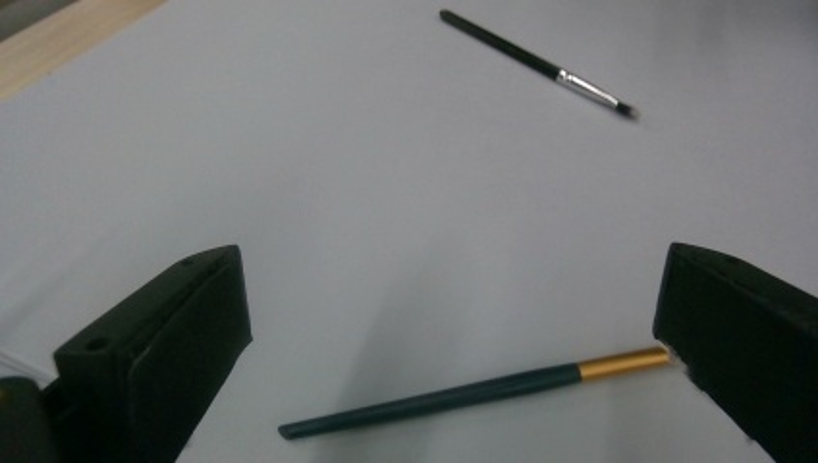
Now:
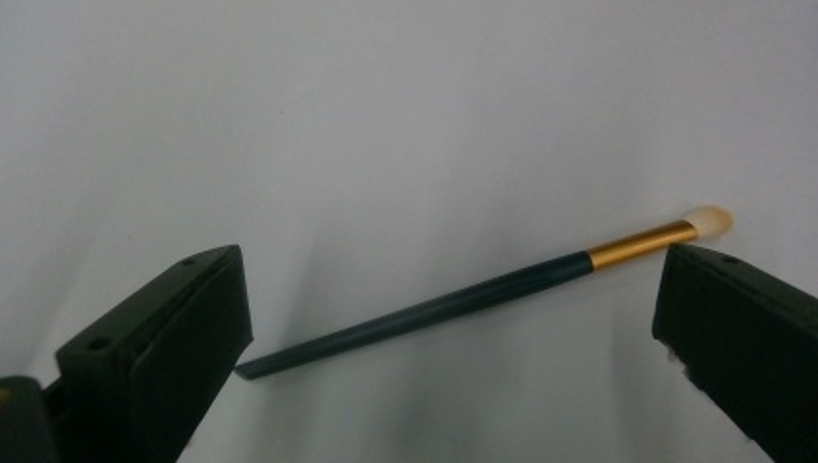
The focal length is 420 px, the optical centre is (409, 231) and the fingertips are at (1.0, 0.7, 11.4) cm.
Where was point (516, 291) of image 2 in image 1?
[514, 390]
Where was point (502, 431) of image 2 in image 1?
out of view
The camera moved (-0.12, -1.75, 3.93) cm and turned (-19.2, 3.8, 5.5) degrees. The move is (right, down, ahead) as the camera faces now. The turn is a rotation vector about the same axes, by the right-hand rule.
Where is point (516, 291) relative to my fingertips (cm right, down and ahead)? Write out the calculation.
Same point in image 1: (514, 390)
Lens distortion: small
Corrected for the turn = (514, 390) rotated by (19.2, -3.8, -5.5) degrees = (486, 233)
Disparity in y = 233 - 291 = -58 px
Pixels from centre = 233 - 231 = 2 px
Depth = (focal length * move down - pixels from centre * move ahead) / disparity = (420 * (-1.75) - 2 * 3.93) / (-58) = (-735 - 7.86) / (-58) = -742.86 / (-58) = 12.8 cm
Right of the camera = (x - centre x) * depth / focal length = (516 - 409) * 12.8 / 420 = 3.3 cm
Down from the camera = (y - centre y) * depth / focal length = (291 - 231) * 12.8 / 420 = 1.8 cm
Offset = (right, down, depth) - fingertips = (3.3, 1.8, 12.8) - (1.0, 0.7, 11.4) = (2.3, 1.1, 1.4) cm
Between the fingers? maybe
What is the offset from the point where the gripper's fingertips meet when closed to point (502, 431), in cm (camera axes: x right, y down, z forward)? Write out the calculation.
Same point in image 1: out of view, so can't triangulate
Estimated depth: about 12.0 cm
Right of the camera = (x - centre x) * depth / focal length = (502 - 409) * 12.0 / 420 = 2.7 cm
Down from the camera = (y - centre y) * depth / focal length = (431 - 231) * 12.0 / 420 = 5.7 cm
Offset = (right, down, depth) - fingertips = (2.7, 5.7, 12.0) - (1.0, 0.7, 11.4) = (1.7, 5.0, 0.6) cm
Between the fingers? no
